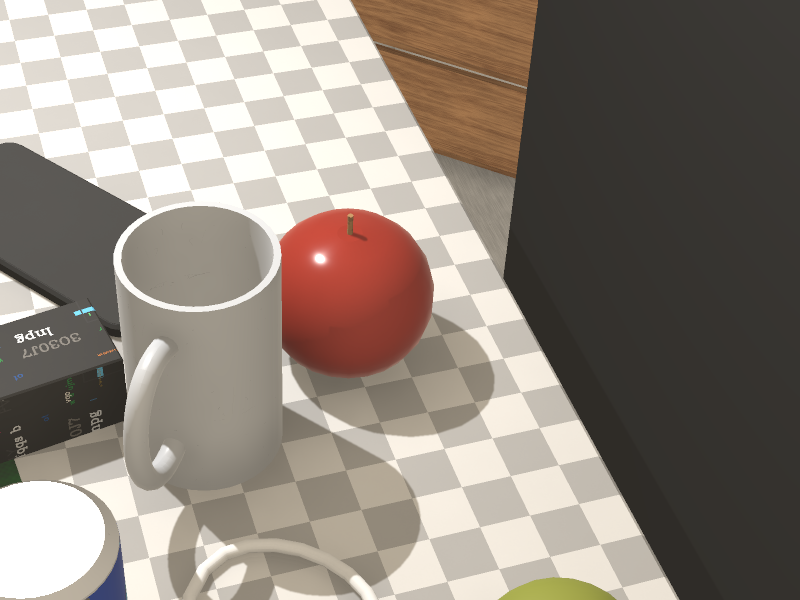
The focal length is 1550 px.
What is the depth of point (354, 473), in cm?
67.3
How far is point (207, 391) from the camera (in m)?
0.62
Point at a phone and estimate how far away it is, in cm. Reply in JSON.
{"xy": [60, 232], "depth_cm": 76.6}
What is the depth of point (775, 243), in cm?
86.6
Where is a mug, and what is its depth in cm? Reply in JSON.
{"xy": [201, 346], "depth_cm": 60.3}
